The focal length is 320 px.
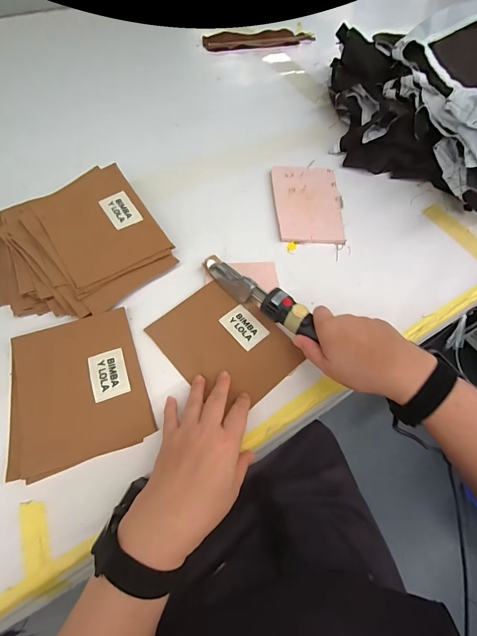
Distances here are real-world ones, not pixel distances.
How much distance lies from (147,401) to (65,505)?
0.126m

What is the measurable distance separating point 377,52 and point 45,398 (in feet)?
2.734

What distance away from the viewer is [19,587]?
29.1 cm

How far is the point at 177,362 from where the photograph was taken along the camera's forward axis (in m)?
0.400

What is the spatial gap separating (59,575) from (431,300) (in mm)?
558

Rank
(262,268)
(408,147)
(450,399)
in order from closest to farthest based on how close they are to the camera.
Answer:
(450,399) → (262,268) → (408,147)

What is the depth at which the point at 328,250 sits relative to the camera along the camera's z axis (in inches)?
19.86

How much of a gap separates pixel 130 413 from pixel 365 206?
0.501 metres

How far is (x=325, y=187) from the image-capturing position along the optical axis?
0.569 metres

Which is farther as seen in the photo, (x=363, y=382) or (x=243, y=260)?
(x=243, y=260)

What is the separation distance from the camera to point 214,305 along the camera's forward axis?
437mm

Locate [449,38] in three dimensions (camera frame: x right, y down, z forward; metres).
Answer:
(0.384, -0.509, 0.578)

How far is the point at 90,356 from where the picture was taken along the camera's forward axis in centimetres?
39.1

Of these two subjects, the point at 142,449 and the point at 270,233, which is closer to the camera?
the point at 142,449

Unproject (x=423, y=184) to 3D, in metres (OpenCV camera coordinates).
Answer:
(0.346, -0.251, 0.596)

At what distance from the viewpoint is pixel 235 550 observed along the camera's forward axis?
401 mm

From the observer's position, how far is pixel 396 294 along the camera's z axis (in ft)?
1.555

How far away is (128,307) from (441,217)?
55.0 centimetres

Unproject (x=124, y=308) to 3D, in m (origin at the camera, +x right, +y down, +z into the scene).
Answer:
(-0.152, -0.013, 0.425)

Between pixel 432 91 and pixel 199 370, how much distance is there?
59.0 cm

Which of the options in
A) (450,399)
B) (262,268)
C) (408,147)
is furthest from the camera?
(408,147)

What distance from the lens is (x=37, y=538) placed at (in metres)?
0.308
